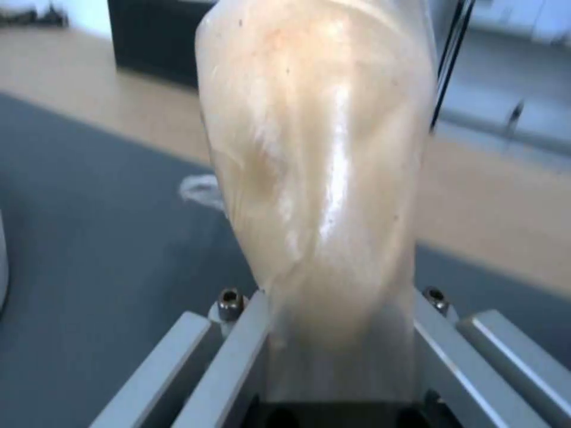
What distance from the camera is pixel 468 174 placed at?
0.324 meters

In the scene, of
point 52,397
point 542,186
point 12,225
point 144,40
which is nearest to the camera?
point 52,397

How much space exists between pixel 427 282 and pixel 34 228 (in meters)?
0.268

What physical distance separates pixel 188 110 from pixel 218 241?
0.187 meters

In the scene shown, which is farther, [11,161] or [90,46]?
[90,46]

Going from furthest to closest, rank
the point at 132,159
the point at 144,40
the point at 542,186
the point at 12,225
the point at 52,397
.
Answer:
the point at 144,40 → the point at 542,186 → the point at 132,159 → the point at 12,225 → the point at 52,397

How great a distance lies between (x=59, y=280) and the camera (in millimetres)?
165

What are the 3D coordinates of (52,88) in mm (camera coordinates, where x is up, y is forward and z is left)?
(109, 327, 271)

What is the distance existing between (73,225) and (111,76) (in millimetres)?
246

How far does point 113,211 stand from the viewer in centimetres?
20.8

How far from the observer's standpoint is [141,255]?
0.185 meters

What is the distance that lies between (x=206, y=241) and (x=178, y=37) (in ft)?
1.049

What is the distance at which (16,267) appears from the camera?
0.547ft

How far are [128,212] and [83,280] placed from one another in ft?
0.170

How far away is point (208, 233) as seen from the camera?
0.679 feet

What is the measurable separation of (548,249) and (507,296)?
0.283ft

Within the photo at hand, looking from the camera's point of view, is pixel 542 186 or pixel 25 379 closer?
pixel 25 379

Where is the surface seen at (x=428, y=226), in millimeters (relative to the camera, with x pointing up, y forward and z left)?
(-8, 248, -122)

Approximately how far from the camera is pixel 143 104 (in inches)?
13.17

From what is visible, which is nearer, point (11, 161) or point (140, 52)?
point (11, 161)

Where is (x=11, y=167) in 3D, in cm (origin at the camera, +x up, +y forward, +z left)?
(2.8, 22.3, 21.7)

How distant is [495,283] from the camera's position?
0.696 feet

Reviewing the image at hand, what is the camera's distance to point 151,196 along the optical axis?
225 mm
